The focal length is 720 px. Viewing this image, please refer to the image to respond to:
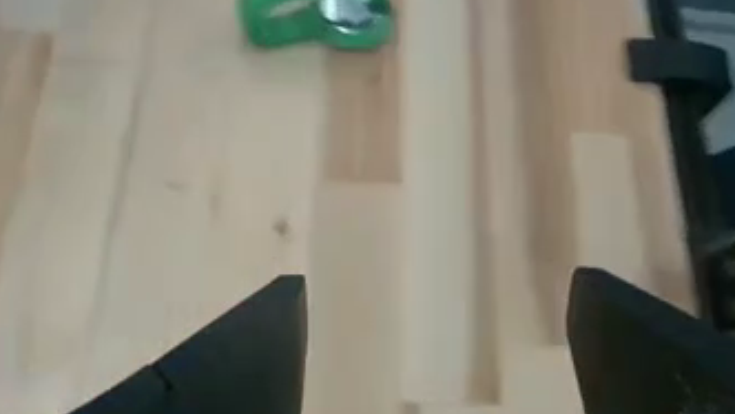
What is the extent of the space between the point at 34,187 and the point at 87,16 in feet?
0.32

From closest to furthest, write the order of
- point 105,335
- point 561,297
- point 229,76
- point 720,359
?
point 720,359 < point 105,335 < point 561,297 < point 229,76

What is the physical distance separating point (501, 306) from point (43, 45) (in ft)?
0.85

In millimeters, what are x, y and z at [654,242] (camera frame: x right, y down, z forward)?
(140, 17, 347)

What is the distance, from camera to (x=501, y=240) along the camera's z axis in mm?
340

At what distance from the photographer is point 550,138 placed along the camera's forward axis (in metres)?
0.36

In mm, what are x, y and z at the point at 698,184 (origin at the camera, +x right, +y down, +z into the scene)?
(169, -11, 361)

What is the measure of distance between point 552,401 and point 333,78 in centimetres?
18.7

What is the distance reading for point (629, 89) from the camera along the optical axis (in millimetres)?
380

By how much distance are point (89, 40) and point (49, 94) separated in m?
0.04

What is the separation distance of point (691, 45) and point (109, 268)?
32.0 centimetres

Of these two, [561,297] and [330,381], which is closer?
[330,381]

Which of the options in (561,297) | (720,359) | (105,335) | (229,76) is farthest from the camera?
(229,76)

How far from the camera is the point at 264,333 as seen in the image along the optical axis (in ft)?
0.27

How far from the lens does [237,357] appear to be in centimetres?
7.6

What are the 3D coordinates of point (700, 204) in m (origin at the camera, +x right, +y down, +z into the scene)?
(0.168, -0.001, 0.356)

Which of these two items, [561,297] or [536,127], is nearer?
[561,297]

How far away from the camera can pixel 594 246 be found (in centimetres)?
34.3

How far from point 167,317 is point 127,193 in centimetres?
6.2

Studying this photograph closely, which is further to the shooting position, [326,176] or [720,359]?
[326,176]

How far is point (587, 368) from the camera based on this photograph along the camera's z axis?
0.10m

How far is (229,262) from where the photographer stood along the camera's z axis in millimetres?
324

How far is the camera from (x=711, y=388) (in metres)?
0.07
